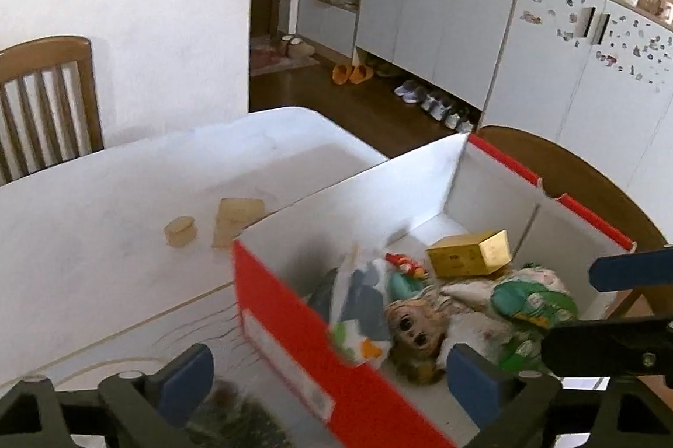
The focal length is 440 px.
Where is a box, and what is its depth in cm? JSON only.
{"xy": [482, 253], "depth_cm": 36.5}
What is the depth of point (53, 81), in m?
0.902
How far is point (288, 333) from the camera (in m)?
0.277
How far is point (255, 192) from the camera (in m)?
0.494
